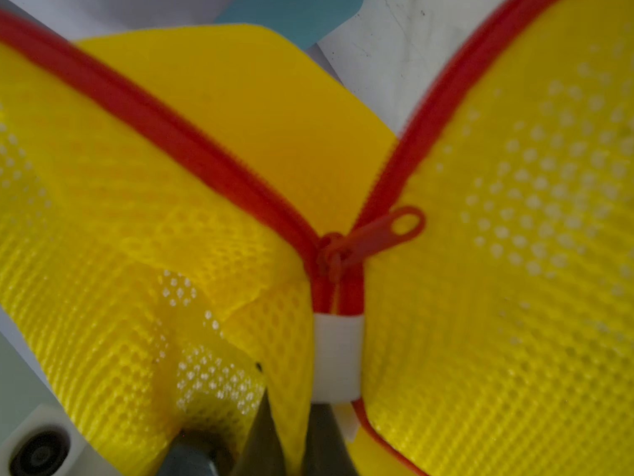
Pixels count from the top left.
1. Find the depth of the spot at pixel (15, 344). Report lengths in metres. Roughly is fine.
around 0.61 metres
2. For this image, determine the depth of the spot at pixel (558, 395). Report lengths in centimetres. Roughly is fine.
around 8 centimetres
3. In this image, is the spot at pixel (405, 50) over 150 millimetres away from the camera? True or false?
true
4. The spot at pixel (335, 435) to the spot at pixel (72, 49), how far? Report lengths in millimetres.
around 97 millimetres
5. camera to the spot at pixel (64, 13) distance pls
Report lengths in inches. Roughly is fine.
around 13 inches
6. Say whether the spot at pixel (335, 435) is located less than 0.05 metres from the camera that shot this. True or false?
false
